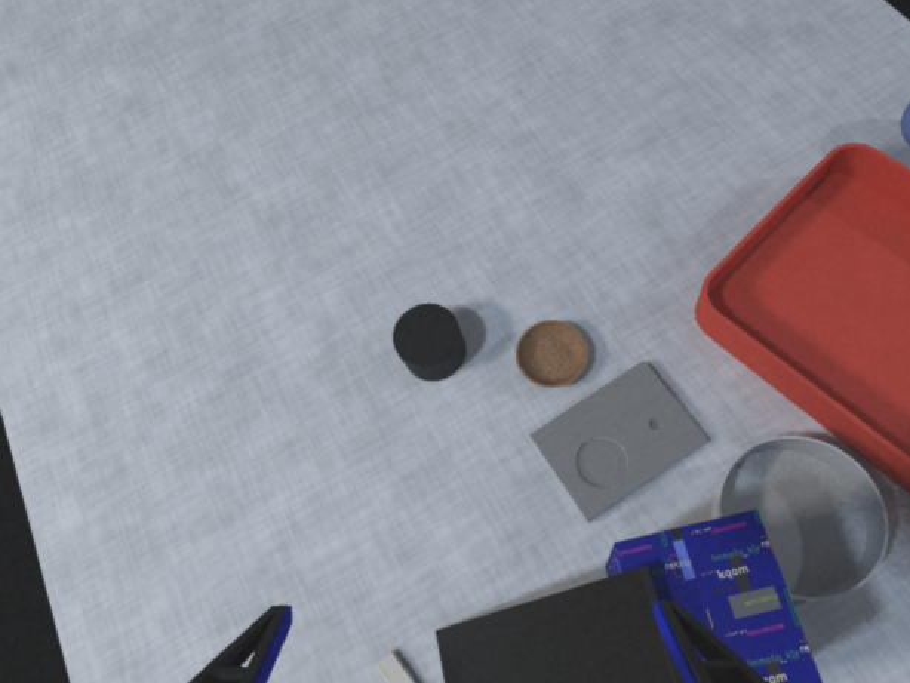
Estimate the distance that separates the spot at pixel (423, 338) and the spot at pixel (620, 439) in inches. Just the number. 7.2
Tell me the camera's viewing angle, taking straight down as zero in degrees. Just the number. 24
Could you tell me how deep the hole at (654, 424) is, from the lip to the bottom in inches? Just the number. 0.3
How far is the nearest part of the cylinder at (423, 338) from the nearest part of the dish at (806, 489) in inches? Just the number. 9.1
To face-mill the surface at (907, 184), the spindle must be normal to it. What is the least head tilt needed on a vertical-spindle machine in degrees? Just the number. 90
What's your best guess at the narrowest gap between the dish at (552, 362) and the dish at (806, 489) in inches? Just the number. 5.3
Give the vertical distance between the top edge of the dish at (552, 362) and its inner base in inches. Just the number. 0.5
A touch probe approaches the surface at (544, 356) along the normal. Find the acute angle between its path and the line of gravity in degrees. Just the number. 0
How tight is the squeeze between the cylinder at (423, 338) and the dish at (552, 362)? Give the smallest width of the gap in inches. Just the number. 1.8
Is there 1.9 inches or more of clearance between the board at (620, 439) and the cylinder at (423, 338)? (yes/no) Yes.
